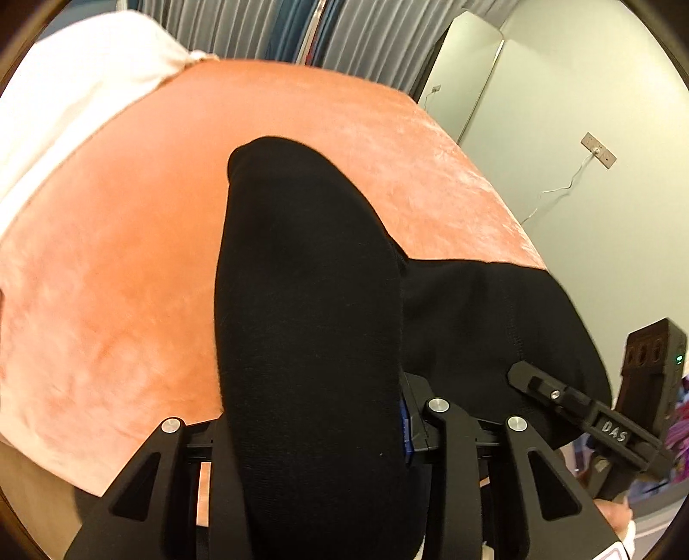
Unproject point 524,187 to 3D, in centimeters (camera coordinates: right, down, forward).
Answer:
(119.5, -70.8, 142.7)

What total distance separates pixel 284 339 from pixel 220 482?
1.70 inches

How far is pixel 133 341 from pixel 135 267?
8.9 cm

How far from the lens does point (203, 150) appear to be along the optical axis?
1.231 ft

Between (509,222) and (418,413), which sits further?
(509,222)

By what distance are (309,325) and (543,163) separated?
1926mm

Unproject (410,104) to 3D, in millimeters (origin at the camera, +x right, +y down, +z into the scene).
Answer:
(319, -954, 1089)

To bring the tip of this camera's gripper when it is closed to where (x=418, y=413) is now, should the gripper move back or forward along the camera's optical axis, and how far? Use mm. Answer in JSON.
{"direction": "back", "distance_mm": 55}

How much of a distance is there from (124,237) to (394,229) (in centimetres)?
37.5

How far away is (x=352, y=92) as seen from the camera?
0.892 meters

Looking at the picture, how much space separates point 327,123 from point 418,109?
79.1 cm

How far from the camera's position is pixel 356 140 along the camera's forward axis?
0.555 metres

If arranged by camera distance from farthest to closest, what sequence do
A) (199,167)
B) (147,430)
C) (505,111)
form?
(505,111)
(199,167)
(147,430)

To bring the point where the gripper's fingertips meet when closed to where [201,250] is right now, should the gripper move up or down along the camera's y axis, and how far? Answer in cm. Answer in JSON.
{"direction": "up", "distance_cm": 8.0}

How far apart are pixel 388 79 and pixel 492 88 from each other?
0.925m

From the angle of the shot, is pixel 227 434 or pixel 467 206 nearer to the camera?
pixel 227 434

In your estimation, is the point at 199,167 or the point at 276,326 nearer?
the point at 276,326

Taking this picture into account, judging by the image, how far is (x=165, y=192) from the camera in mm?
295

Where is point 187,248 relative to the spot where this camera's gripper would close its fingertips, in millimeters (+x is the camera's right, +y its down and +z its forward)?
(-178, -84, 128)

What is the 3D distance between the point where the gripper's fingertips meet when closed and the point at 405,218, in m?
0.341

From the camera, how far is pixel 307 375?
0.067 m

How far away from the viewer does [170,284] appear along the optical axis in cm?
22.7

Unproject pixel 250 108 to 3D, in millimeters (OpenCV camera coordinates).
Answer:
(-247, -469, 535)

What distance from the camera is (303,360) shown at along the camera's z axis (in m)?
0.070

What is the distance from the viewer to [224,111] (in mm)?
497

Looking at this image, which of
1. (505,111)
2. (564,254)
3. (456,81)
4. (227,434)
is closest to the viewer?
(227,434)

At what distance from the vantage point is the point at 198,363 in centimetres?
19.7
